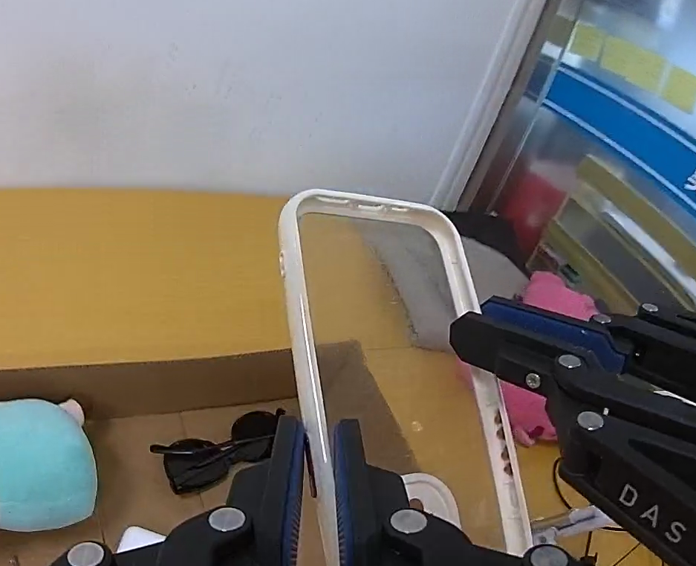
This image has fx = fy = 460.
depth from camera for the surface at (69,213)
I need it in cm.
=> 58.6 centimetres, roughly.
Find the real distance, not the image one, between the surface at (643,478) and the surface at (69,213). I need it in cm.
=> approx 71.7 centimetres
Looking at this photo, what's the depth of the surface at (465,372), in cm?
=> The depth is 16.3 centimetres.
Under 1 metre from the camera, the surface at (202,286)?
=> Yes
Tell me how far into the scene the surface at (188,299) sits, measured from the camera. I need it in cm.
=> Roughly 53.8 centimetres.
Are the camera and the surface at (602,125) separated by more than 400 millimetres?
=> Yes
